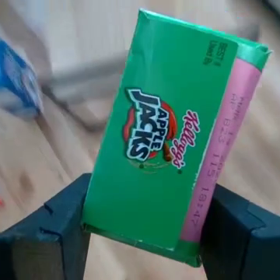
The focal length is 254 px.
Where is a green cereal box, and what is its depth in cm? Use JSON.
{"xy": [176, 133], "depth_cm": 7.3}
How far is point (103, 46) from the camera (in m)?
0.278
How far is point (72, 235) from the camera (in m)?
0.071
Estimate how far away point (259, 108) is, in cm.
38.9
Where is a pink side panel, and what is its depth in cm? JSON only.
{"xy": [194, 222], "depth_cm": 7.5}
